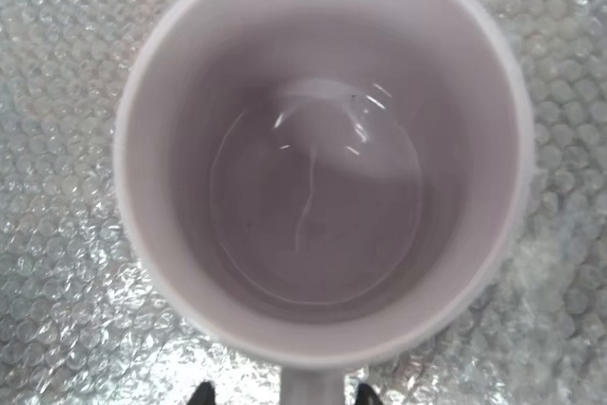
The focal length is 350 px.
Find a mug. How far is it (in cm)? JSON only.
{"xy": [325, 121], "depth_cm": 14.0}
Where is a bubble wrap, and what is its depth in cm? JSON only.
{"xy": [603, 385], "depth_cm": 14.2}
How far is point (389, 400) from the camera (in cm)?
14.9
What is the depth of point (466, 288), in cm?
7.0
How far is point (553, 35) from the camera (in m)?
0.158
